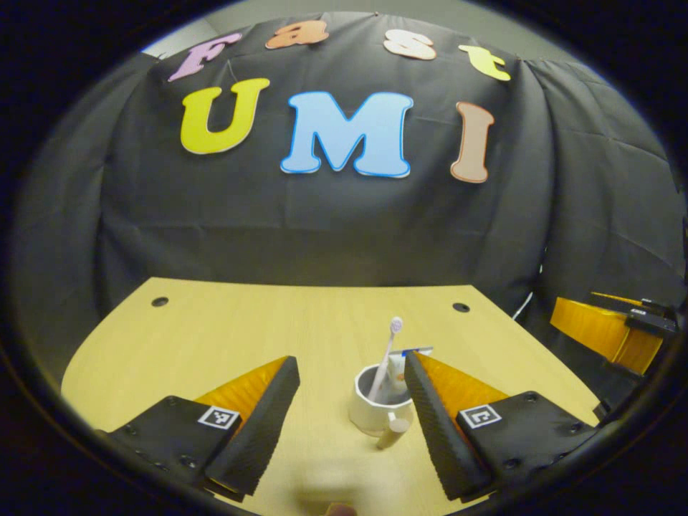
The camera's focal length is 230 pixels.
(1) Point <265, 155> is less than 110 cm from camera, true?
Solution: yep
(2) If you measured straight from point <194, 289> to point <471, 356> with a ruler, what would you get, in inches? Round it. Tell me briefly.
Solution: distance from point <194, 289> to point <471, 356> is roughly 31 in
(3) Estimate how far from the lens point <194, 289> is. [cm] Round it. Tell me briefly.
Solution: Along the camera's viewing axis, point <194, 289> is 60 cm out.
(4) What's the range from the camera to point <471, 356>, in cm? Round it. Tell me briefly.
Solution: Measured from the camera, point <471, 356> is 41 cm away.
